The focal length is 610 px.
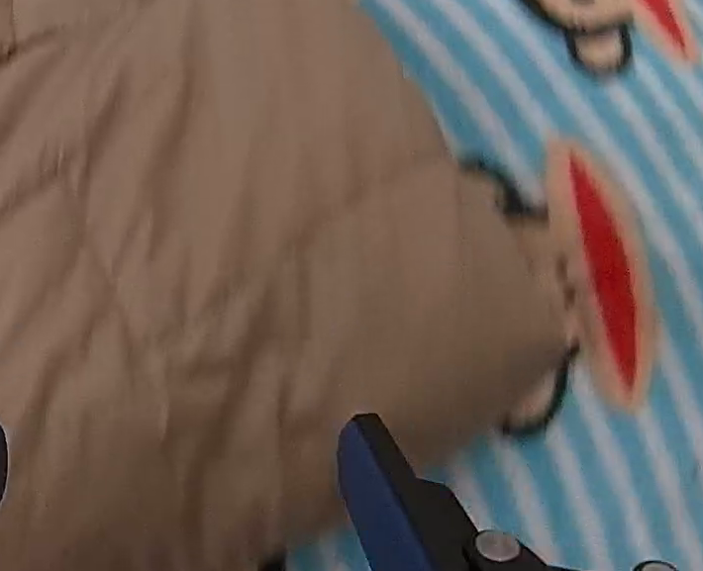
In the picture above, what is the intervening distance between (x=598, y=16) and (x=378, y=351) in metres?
0.138

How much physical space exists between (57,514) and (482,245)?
4.89 inches

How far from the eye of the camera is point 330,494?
142 mm

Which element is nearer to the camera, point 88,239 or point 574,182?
point 88,239

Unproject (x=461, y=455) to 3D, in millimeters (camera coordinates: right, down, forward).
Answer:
(33, 48, 168)

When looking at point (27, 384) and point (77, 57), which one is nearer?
point (27, 384)

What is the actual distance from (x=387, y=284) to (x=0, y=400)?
0.330 ft

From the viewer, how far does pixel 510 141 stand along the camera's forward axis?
0.182 meters

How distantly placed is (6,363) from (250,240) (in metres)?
0.070

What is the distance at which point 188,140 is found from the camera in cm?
15.5

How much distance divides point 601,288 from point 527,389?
0.133 feet

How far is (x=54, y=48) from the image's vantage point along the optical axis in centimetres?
16.3

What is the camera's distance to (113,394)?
137 mm

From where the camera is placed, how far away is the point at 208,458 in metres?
0.141

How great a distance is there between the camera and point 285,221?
155 millimetres

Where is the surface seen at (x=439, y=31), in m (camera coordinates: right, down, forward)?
(0.034, -0.084, 0.193)

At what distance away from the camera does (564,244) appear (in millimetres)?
175

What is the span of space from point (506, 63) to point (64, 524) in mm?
188

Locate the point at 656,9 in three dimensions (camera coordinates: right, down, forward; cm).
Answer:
(11.6, -9.2, 18.1)

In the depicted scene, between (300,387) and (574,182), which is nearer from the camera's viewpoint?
(300,387)

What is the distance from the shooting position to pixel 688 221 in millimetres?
170
